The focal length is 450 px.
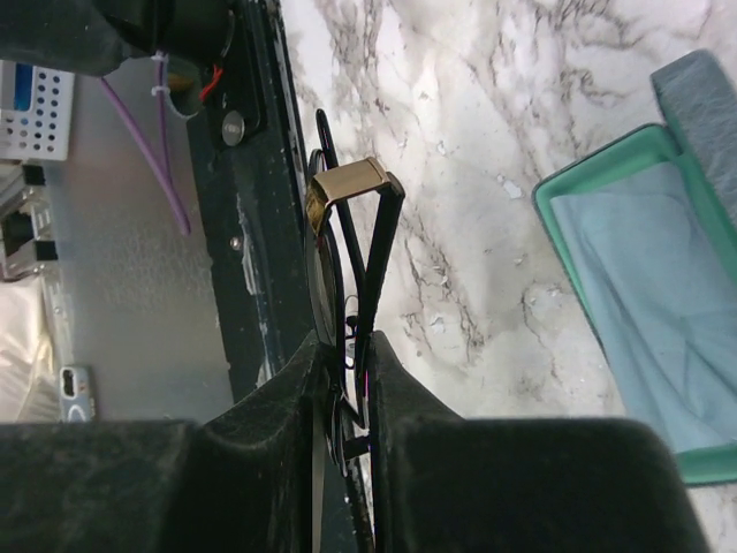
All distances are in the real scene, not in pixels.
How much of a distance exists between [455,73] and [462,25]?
1.08 inches

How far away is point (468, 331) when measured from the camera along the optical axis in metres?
0.28

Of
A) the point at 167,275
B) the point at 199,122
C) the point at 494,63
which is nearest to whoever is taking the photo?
the point at 494,63

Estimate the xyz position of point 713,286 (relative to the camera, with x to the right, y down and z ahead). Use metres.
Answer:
(0.154, 0.003, 0.201)

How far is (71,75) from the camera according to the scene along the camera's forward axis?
0.58m

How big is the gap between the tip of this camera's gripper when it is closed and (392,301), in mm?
170

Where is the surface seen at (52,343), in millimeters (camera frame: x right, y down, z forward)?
(-513, 103, 716)

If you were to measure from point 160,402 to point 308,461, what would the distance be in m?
0.50

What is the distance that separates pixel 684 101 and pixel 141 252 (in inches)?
20.73

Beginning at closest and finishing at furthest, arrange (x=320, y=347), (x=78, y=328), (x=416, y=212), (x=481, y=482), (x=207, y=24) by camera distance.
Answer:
(x=481, y=482)
(x=320, y=347)
(x=416, y=212)
(x=207, y=24)
(x=78, y=328)

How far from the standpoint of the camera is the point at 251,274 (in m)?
0.40

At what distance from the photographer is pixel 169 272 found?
48.4 cm

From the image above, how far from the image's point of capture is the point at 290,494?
0.07 m

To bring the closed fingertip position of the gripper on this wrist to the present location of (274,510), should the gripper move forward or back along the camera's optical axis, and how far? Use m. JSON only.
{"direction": "back", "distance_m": 0.090}

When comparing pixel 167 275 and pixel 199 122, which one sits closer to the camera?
pixel 199 122

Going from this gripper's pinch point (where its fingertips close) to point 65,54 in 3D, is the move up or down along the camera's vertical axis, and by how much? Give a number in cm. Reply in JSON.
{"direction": "up", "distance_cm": 8.3}

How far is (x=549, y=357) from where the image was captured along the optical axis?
0.26m

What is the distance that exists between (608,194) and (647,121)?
3.8cm

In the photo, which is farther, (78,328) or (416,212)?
(78,328)

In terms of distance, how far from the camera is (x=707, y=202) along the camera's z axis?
0.624 feet

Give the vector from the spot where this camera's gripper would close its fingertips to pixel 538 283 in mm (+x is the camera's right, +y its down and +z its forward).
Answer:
(100, -17, 107)

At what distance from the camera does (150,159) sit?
47.8 cm

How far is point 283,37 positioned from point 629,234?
29.8cm

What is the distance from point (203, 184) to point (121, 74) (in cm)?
20.3

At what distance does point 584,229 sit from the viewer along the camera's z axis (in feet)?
0.75

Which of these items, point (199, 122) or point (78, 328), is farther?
point (78, 328)

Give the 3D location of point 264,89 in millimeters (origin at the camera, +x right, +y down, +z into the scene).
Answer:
(-90, -159, 374)
